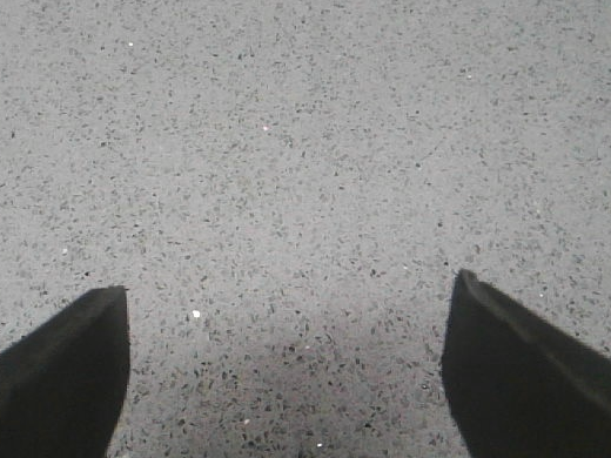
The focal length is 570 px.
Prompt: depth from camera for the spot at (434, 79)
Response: Roughly 31 cm from the viewpoint.

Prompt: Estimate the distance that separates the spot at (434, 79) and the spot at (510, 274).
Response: 11 cm or so.

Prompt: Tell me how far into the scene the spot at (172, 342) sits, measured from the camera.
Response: Estimated at 25 cm.

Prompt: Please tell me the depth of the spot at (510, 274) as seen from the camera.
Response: 27 cm from the camera.

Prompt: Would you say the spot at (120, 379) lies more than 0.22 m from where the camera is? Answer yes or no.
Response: no

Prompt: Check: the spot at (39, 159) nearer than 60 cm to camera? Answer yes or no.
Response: yes

